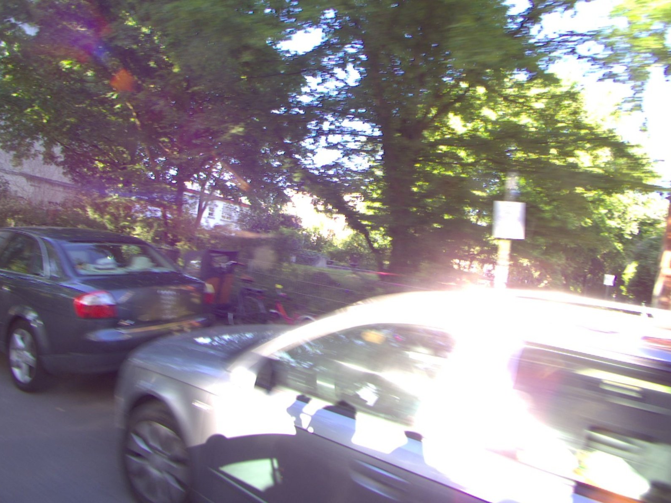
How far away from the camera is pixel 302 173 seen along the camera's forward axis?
9466mm

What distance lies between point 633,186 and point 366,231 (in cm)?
466

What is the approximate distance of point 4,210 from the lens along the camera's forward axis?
14339mm

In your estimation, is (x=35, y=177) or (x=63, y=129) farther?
(x=35, y=177)

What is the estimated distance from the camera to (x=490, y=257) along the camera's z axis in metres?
8.52

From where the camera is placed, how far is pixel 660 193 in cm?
566

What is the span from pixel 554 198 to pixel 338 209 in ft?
17.7

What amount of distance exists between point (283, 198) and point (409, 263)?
22.0ft

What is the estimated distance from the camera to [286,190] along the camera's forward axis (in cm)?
1353

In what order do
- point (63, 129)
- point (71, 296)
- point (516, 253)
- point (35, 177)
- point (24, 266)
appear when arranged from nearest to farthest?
point (71, 296), point (24, 266), point (516, 253), point (63, 129), point (35, 177)

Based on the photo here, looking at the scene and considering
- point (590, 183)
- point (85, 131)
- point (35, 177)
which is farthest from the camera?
point (35, 177)

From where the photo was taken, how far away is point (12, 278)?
3828 mm

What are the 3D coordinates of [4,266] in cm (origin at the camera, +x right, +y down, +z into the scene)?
(-350, 15, 418)

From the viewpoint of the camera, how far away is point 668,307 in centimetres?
983

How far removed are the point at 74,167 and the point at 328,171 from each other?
1451cm

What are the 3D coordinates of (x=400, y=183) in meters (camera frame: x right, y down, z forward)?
(1.17, -1.18, 7.64)

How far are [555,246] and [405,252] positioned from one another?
2599 millimetres

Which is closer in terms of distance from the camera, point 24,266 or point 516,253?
point 24,266

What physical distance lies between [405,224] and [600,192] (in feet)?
9.63

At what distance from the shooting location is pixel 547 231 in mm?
7422

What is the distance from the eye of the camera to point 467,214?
24.6 feet

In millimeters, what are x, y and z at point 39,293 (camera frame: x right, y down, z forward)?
(-2649, 360, 3547)

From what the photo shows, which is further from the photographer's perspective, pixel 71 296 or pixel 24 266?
pixel 24 266
